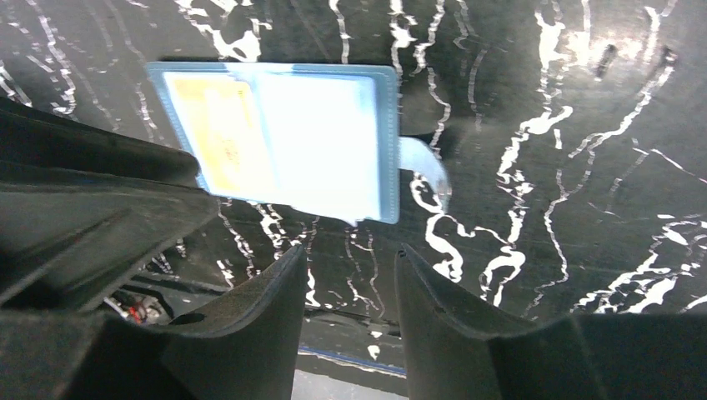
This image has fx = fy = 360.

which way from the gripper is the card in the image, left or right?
Left
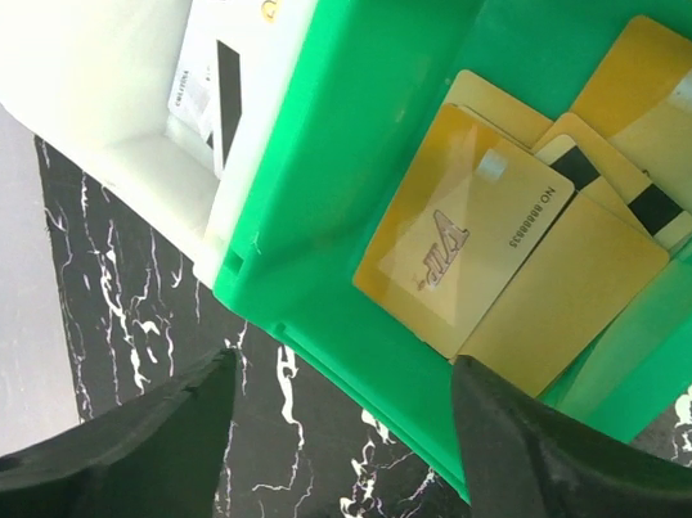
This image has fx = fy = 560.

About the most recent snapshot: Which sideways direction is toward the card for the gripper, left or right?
Right
